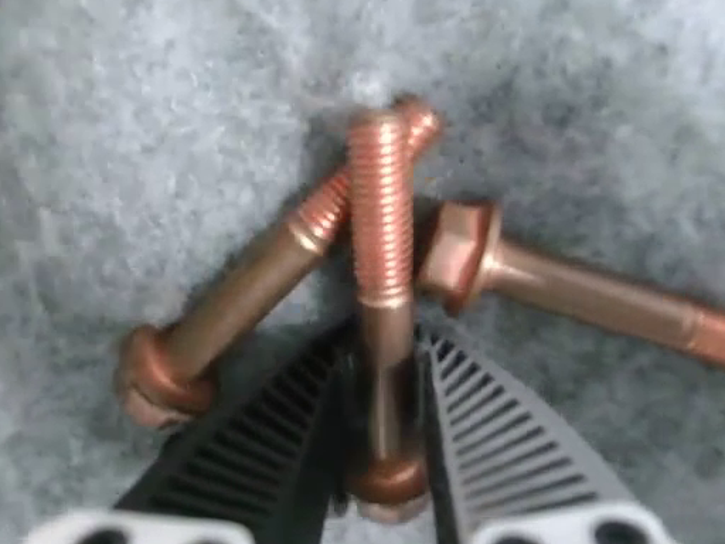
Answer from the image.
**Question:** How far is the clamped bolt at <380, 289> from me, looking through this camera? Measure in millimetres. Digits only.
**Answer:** 103

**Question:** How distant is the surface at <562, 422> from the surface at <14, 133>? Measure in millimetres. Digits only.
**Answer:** 102

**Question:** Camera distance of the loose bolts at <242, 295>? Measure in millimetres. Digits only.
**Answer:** 112

